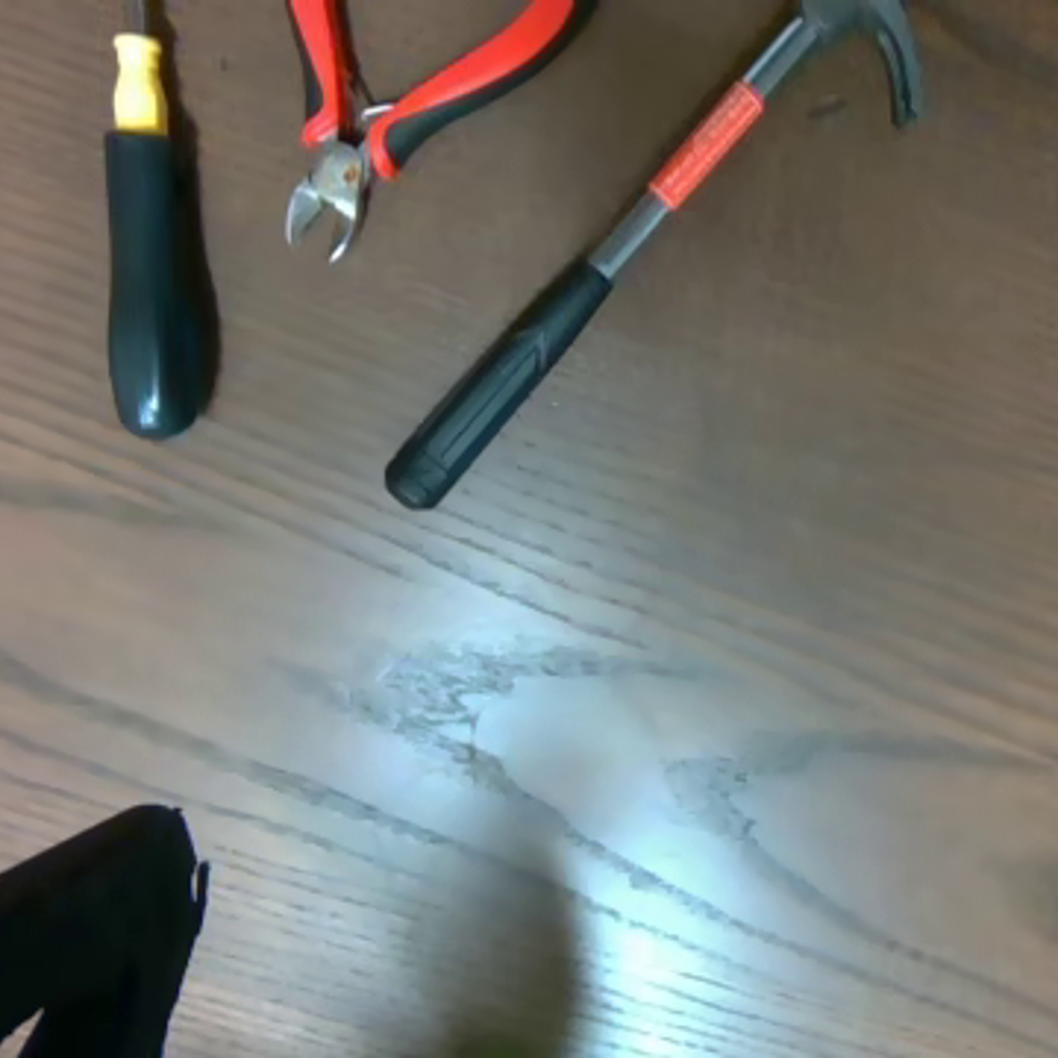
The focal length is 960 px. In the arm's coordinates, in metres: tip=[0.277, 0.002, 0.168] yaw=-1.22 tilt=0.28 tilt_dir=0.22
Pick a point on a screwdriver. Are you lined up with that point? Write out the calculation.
Screwdriver: pixel (160, 312)
Going straight down, the gripper lands at: (638, 536)
Error right in the image: about -0.123 m
Error up in the image: about 0.061 m
Image right, in the arm's axes = (cos(yaw), sin(yaw)) = (cos(-1.22), sin(-1.22)) = (0.344, -0.939)
Image up, in the arm's axes = (-sin(yaw), cos(yaw)) = (0.939, 0.344)
Move = error right * image right + error up * image up = -0.123 * (0.344, -0.939) + 0.061 * (0.939, 0.344) = (0.015, 0.136) m
Target = tip + move = (0.277, 0.002) + (0.015, 0.136) = (0.292, 0.138) m
Distance to move = sqrt(0.015^2 + 0.136^2) = 0.137 m
Lined up (within 0.02 m)? 0.137 >= 0.02, so no
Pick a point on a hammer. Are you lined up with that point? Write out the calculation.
Hammer: pixel (439, 454)
Going straight down, the gripper lands at: (638, 536)
Error right in the image: about -0.054 m
Error up in the image: about 0.024 m
Image right, in the arm's axes = (cos(yaw), sin(yaw)) = (cos(-1.22), sin(-1.22)) = (0.344, -0.939)
Image up, in the arm's axes = (-sin(yaw), cos(yaw)) = (0.939, 0.344)
Move = error right * image right + error up * image up = -0.054 * (0.344, -0.939) + 0.024 * (0.939, 0.344) = (0.004, 0.059) m
Target = tip + move = (0.277, 0.002) + (0.004, 0.059) = (0.281, 0.061) m
Distance to move = sqrt(0.004^2 + 0.059^2) = 0.059 m
Lined up (within 0.02 m)? 0.059 >= 0.02, so no
